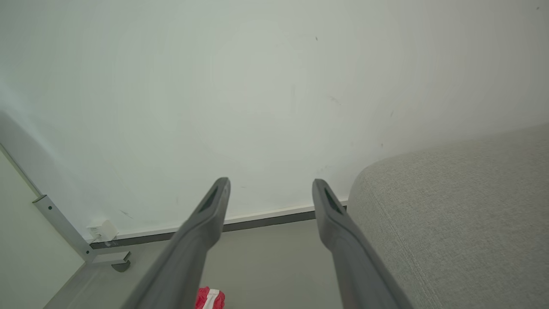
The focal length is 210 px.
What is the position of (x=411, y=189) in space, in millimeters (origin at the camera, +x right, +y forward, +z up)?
(217, 324, -29)

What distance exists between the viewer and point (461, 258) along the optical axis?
0.709 ft

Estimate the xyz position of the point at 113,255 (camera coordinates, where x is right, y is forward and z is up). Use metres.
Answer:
(-0.628, 0.799, -0.333)

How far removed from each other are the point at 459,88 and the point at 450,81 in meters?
0.036

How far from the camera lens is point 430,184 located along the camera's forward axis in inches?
12.32

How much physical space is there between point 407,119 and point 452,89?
134mm

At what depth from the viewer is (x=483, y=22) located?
1.553ft

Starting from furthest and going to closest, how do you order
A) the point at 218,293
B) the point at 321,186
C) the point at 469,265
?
1. the point at 218,293
2. the point at 469,265
3. the point at 321,186

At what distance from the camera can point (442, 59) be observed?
1.716 ft

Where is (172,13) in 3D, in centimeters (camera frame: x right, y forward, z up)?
(-26.4, 52.8, 41.1)

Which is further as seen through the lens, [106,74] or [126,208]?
[126,208]

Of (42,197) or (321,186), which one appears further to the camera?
(42,197)

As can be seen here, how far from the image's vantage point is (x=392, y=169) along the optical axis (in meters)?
0.387

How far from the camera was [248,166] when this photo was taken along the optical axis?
722mm

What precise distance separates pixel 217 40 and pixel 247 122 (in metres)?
0.230

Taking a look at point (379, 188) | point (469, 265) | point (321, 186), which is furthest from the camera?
point (379, 188)

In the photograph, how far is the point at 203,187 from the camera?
0.778 m

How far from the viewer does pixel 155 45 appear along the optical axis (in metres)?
0.567

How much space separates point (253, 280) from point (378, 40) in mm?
762

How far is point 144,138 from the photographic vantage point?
70.1cm

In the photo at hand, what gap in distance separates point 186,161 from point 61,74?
1.524ft

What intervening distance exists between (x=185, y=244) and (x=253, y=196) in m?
0.714

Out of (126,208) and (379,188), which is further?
(126,208)
